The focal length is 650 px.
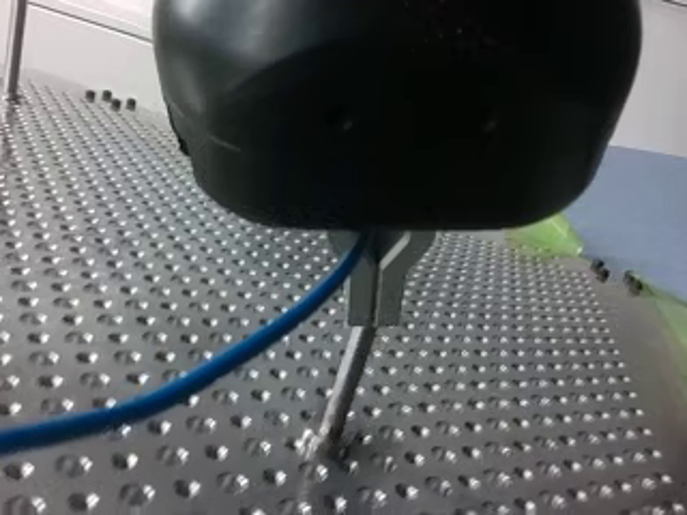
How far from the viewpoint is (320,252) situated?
422 mm

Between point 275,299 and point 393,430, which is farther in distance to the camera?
point 275,299

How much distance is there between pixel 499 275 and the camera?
19.49 inches

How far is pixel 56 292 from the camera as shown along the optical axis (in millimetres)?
268

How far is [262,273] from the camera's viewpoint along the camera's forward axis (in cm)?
35.7

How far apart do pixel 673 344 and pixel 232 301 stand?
32.0 cm

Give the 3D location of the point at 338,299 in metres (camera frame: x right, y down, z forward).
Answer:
(-0.003, 0.023, 0.353)

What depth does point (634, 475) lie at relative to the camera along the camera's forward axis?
0.27m

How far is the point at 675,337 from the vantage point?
47.5 centimetres

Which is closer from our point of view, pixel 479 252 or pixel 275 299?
pixel 275 299

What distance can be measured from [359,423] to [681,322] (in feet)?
1.25

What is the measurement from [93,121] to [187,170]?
12.5 cm

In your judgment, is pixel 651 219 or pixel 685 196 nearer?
pixel 651 219

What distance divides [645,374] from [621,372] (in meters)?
0.02

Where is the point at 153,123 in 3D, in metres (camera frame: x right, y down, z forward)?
(-0.186, -0.132, 0.640)

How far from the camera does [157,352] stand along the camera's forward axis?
248 millimetres

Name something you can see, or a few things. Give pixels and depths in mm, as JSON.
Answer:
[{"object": "thin post", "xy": [342, 395], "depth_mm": 217}]

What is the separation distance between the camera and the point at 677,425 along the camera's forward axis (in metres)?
0.33
